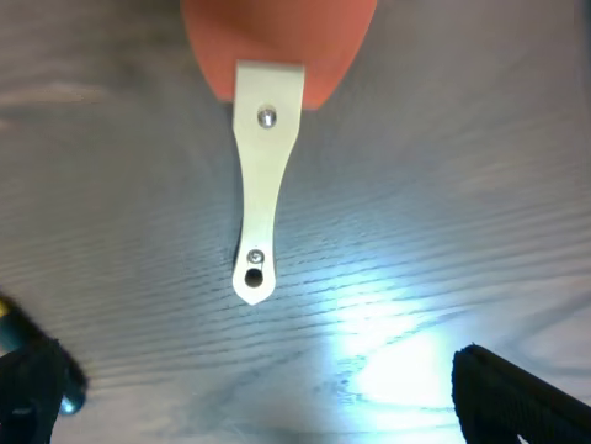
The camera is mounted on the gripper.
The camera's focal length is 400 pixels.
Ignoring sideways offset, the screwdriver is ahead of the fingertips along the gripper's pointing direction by 11.7 cm.
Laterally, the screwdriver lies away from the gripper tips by 15.4 cm left.
